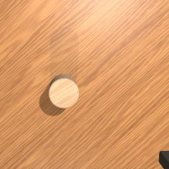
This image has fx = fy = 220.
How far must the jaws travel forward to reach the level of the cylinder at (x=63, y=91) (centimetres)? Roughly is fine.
Counting only the direction the gripper points, the cylinder at (x=63, y=91) is ahead of the jaw tips by 16 cm.
